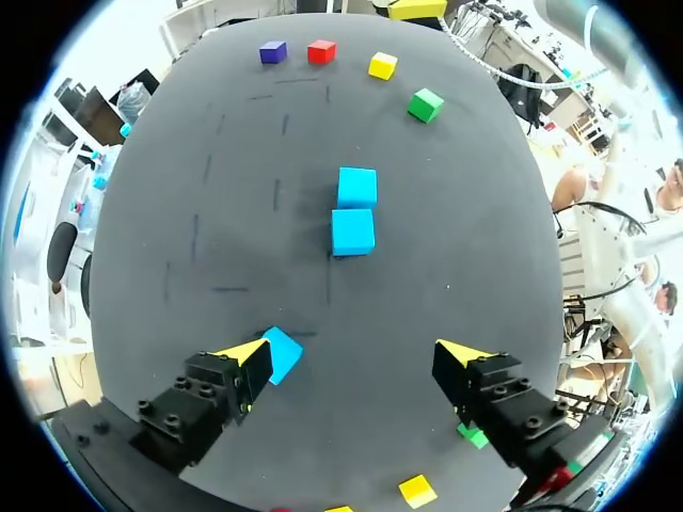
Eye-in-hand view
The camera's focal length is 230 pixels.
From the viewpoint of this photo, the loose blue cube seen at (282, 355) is 146 mm away.
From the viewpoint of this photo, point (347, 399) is 170 mm away.
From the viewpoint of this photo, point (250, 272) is 179 mm away.
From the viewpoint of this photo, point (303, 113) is 213 mm away.
